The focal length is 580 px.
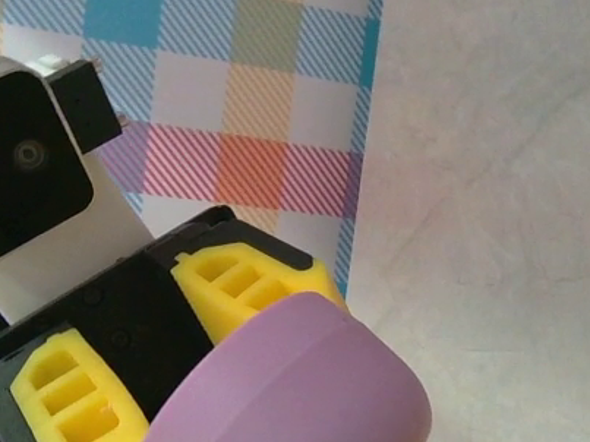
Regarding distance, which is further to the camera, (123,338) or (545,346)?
(545,346)

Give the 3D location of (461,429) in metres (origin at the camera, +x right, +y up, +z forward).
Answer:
(0.130, -0.163, 0.443)

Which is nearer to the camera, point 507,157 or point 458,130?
point 507,157

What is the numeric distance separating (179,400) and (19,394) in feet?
0.21

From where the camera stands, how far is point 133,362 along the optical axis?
15.0 cm

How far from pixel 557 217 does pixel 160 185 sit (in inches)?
18.53

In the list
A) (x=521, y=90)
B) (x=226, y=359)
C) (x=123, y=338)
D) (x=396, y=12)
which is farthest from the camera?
(x=396, y=12)

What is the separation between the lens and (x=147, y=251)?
0.16m

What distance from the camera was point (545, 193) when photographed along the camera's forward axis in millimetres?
395

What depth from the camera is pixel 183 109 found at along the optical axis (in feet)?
2.35

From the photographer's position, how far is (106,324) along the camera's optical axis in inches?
6.02

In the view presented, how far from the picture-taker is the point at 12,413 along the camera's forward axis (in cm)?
11.4

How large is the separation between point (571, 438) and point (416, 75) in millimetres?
376

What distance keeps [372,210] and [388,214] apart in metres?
0.04

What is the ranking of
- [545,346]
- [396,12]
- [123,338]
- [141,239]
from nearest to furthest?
[123,338] < [141,239] < [545,346] < [396,12]

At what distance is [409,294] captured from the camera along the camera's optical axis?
1.803 feet

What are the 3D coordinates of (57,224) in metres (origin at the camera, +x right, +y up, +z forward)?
(-0.063, -0.001, 0.150)

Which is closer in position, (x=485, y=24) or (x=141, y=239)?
(x=141, y=239)

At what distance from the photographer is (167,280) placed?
0.16m

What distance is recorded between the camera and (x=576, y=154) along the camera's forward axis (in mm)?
373

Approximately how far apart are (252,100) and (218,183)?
0.11 metres

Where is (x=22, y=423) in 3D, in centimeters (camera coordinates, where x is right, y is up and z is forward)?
(-5.5, -4.1, 11.0)

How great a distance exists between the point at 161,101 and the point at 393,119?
0.28 meters
